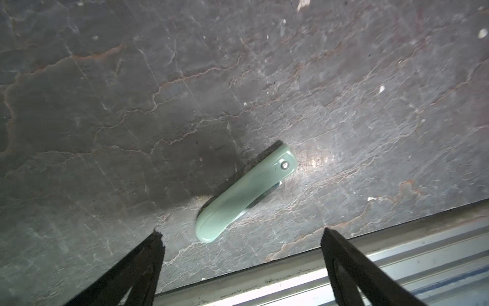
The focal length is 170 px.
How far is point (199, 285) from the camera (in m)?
0.153
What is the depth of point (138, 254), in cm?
7.7
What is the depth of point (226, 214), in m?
0.135
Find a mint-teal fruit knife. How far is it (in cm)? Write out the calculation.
Pixel: (263, 177)
Opposite edges: (196, 235), (292, 153)
Apparent size = sqrt((292 - 196)**2 + (235 - 153)**2) = 126 px
Physical size ~ 9.6 cm
Distance from the camera = focal length * physical size / apparent size = 170 * 9.6 / 126 = 13.0 cm
